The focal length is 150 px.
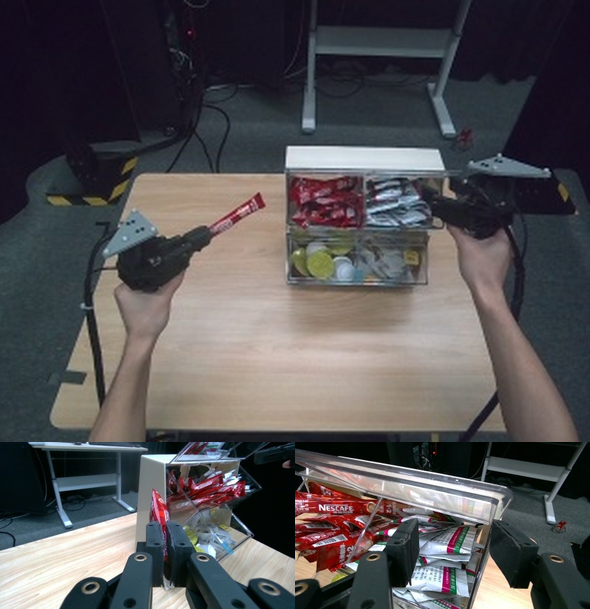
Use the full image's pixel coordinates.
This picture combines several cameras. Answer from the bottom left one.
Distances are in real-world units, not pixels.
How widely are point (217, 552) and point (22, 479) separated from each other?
5.138ft

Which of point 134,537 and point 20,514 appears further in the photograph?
point 20,514

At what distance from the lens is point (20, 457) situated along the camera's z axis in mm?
1155

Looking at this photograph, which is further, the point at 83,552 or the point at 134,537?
the point at 134,537

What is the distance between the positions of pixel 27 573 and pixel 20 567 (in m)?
0.03

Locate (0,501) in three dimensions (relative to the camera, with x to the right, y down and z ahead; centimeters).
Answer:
(-129.1, -21.2, 131.7)

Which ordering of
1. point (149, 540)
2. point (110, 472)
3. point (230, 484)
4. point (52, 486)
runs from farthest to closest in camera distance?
point (110, 472) > point (52, 486) > point (230, 484) > point (149, 540)

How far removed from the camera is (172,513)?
0.27 m

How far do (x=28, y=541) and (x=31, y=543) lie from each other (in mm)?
1158

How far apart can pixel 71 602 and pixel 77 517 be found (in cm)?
182.2

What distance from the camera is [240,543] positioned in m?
0.38

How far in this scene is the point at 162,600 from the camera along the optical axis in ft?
1.02

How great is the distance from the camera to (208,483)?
10.06 inches

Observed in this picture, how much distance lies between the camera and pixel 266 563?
17.40 inches

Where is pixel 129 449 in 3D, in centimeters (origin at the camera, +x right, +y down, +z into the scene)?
(-18.6, -76.5, 150.5)

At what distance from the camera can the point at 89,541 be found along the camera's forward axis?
1.426 feet

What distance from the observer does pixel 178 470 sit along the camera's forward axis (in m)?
0.27

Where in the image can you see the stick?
[158,510]
